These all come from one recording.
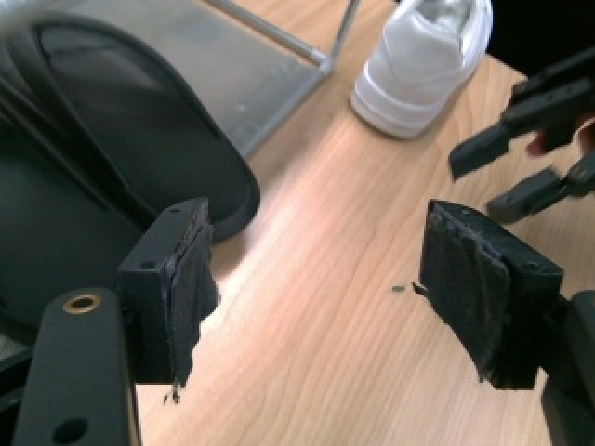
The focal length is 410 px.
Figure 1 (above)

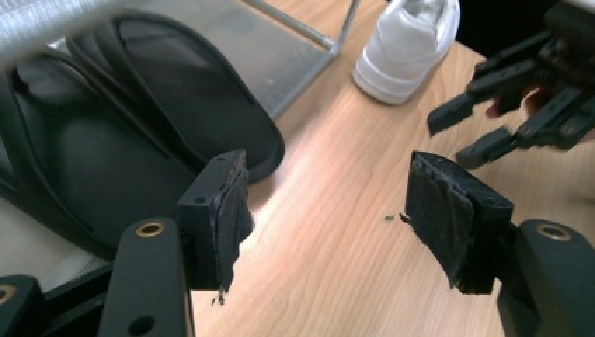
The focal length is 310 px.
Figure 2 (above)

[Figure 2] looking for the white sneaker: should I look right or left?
right

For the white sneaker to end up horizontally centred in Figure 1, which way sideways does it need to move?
left

